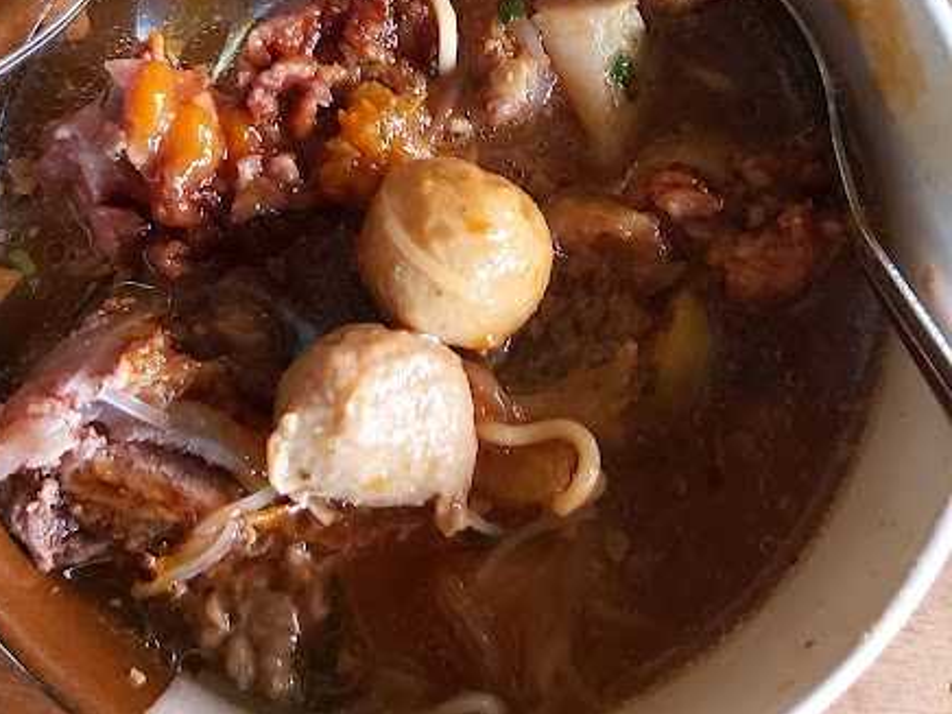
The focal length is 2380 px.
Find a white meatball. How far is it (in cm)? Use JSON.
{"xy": [374, 422], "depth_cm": 36.7}
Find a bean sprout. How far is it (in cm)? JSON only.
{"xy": [206, 544], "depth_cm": 38.5}
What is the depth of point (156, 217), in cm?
40.2
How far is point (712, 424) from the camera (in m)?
0.396
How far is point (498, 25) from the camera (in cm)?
41.1
